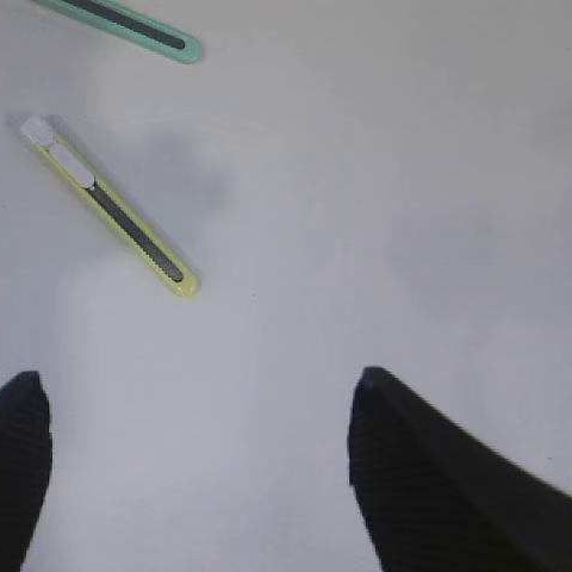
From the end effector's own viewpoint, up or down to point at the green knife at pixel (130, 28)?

It has to go up to point at the green knife at pixel (130, 28).

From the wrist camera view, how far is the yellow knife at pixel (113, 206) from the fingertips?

21.0 cm from the fingertips.

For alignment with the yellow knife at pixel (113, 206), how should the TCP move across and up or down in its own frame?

To line the gripper up with the yellow knife at pixel (113, 206) in its own frame, it should move 4.2 cm left and 3.0 cm down.

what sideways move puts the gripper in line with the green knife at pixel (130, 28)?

About 3.3 cm left.

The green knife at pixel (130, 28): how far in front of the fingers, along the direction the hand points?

25.3 cm.

